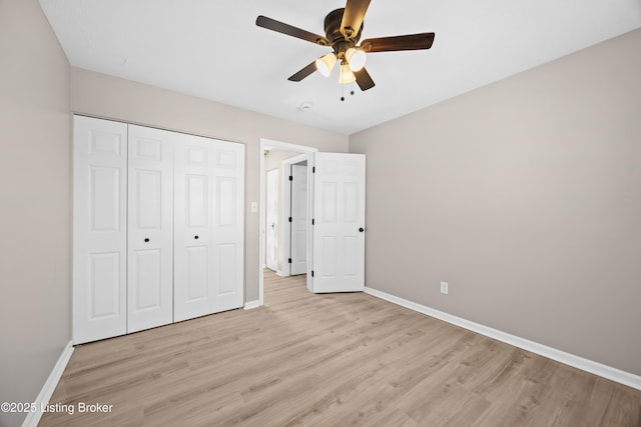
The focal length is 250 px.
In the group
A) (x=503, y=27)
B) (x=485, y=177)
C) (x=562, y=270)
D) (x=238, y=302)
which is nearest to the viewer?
(x=503, y=27)

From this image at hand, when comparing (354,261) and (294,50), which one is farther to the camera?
(354,261)

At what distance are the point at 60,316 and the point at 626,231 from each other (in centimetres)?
446

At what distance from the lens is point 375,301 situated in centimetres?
354

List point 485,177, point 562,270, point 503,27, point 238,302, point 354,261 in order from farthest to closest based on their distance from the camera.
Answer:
1. point 354,261
2. point 238,302
3. point 485,177
4. point 562,270
5. point 503,27

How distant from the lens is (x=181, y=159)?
284cm

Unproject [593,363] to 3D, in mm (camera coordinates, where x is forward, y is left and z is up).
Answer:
(1969, -2171, -1195)

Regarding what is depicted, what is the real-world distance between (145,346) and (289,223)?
2.99 meters

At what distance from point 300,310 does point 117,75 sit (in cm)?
323

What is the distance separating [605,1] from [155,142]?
382 centimetres

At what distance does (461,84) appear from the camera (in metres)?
2.61

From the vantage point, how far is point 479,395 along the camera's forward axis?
173 cm

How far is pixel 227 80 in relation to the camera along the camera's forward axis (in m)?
2.56

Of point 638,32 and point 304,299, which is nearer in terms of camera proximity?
point 638,32

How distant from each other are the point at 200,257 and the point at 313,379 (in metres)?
1.91

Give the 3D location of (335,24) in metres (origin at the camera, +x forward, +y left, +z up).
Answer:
(1.62, -0.09, 1.24)

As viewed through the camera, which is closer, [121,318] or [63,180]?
[63,180]

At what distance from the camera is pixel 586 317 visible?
2.02 m

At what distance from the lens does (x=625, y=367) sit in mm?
1844

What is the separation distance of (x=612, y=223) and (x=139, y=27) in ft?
12.8

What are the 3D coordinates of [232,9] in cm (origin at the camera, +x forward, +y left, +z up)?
(167, 59, 138)

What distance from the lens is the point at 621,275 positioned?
1885mm

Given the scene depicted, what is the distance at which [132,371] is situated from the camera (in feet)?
6.42
